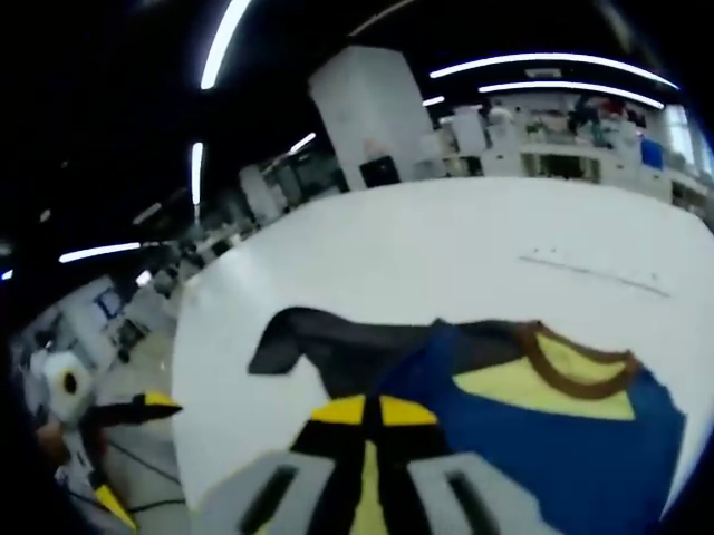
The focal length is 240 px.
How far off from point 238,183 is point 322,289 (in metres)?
4.472

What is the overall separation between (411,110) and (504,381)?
3.277 meters

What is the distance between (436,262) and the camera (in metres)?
0.363

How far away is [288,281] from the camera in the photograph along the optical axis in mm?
527

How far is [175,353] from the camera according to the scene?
458 mm

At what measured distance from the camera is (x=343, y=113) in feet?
7.827

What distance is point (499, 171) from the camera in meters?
1.754

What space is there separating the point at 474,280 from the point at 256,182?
15.393 feet

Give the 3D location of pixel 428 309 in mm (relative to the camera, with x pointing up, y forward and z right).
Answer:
(-27, 286, 78)

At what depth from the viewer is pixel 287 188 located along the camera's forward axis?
421.9 cm

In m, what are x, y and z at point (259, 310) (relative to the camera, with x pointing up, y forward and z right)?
(-0.048, 0.463, -0.226)

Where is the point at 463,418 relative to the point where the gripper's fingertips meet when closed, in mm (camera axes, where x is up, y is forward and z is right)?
(-51, 32, 68)

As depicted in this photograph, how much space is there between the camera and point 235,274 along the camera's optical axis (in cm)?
78.6

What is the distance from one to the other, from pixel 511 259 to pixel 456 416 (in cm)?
24.1

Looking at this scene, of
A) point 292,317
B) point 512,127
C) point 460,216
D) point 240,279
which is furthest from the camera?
point 512,127

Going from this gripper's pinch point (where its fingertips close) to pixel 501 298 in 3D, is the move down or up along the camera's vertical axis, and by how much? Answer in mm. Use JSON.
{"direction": "up", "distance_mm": 43}

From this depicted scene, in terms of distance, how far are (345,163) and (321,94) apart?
1.105 metres

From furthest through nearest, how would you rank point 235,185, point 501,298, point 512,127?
point 235,185 → point 512,127 → point 501,298

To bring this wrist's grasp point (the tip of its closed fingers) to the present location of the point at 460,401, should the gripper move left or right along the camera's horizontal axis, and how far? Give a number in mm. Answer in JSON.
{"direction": "right", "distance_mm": 69}

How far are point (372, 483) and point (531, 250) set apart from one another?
35.9cm

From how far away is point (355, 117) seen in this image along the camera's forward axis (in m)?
2.349

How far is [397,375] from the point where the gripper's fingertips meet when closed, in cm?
9.5

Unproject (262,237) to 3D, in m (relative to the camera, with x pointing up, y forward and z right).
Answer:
(0.272, 1.171, -0.560)

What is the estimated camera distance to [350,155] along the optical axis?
274.8 centimetres

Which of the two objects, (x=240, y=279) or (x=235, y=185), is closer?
(x=240, y=279)

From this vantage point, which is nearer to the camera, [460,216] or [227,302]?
[460,216]
